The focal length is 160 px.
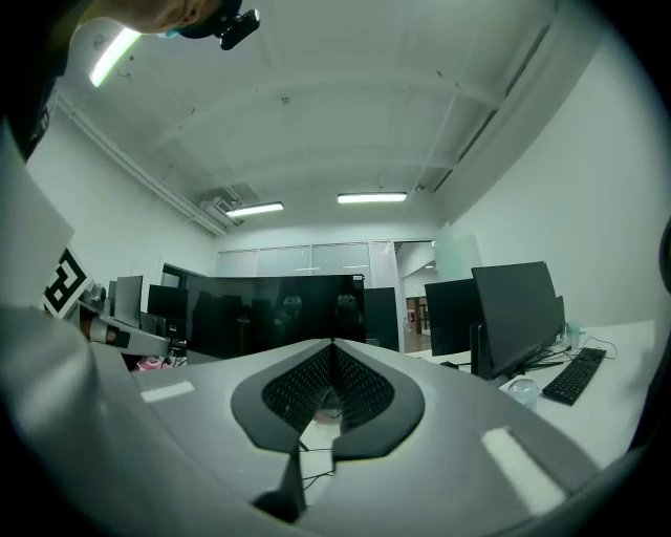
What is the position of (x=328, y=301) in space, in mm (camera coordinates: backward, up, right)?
(-399, -98, -22)

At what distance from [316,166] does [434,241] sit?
103.11 inches

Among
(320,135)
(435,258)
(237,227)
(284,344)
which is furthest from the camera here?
(237,227)

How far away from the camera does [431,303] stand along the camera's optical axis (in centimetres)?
70.1

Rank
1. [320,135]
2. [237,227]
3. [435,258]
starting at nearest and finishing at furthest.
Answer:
[320,135], [435,258], [237,227]

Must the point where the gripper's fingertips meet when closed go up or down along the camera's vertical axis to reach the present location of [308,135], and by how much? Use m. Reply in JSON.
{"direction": "up", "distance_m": 2.037}

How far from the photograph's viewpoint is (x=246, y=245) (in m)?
3.25

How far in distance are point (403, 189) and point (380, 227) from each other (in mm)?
1133

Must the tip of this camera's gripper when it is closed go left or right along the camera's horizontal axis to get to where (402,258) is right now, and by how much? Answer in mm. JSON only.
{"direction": "right", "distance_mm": 1294}

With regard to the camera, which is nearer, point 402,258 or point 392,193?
point 392,193

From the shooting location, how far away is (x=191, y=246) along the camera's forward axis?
2.81 meters

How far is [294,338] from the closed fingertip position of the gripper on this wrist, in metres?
0.32

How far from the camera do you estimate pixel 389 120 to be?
5.782ft

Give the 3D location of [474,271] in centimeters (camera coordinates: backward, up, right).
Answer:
(-42.3, -2.5, 45.0)

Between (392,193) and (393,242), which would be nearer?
(392,193)

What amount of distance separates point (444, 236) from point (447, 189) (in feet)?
3.73

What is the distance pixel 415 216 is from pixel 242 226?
12.882 ft

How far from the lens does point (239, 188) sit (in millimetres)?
2965

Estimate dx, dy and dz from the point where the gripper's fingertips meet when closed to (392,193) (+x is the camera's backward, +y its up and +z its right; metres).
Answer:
(-2.242, 1.179, 0.900)

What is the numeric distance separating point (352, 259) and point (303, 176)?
75.48 inches

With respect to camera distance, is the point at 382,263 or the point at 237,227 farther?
the point at 237,227

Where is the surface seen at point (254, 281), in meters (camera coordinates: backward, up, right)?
(-0.427, -0.053, -0.240)

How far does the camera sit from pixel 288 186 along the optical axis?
3119 millimetres

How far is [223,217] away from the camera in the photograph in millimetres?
3087

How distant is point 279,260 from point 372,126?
288.8 centimetres

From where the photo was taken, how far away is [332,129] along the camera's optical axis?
196.3 cm

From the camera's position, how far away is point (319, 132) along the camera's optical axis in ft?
6.58
